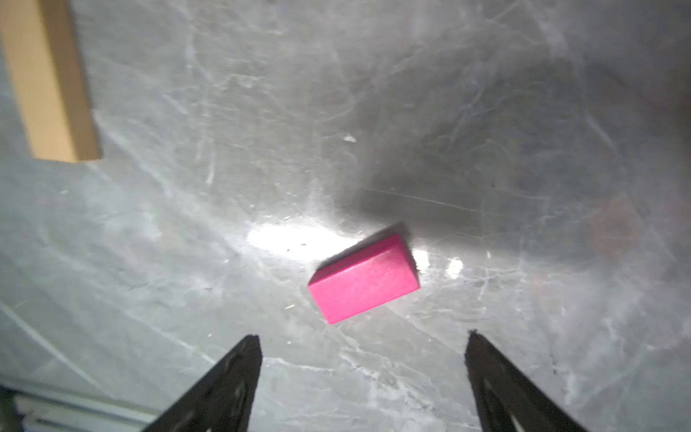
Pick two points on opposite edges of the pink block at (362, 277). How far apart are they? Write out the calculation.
Actual size ≈ 3.1 cm
Endpoints: (352, 254), (375, 306)
Size in pixels = √((375 − 352)² + (306 − 254)²) = 57 px
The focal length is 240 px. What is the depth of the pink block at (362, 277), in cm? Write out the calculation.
Distance = focal length × actual size ÷ size in pixels = 240 × 3.1 ÷ 57 = 13.1 cm
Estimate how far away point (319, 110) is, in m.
0.13
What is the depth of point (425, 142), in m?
0.13
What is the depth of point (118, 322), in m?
0.19
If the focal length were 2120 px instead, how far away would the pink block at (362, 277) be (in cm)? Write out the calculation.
Distance = focal length × actual size ÷ size in pixels = 2120 × 3.1 ÷ 57 = 115.3 cm
